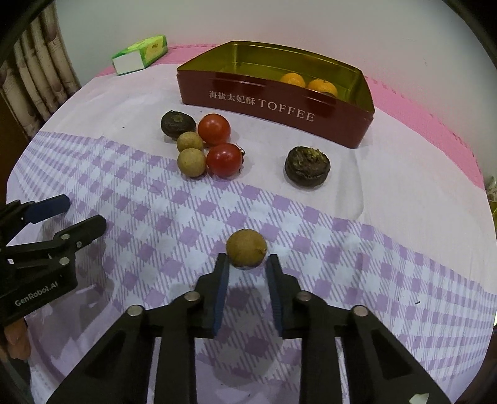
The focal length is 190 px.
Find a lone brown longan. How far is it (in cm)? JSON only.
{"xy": [246, 248], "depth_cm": 11.1}
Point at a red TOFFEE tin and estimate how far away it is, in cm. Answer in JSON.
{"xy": [264, 106], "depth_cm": 18.1}
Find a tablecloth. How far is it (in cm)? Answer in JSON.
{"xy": [387, 264], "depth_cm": 12.0}
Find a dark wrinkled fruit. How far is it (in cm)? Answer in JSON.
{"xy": [177, 123], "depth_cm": 16.5}
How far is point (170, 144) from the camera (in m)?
0.18
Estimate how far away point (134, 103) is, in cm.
22.4
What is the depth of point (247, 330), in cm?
10.6
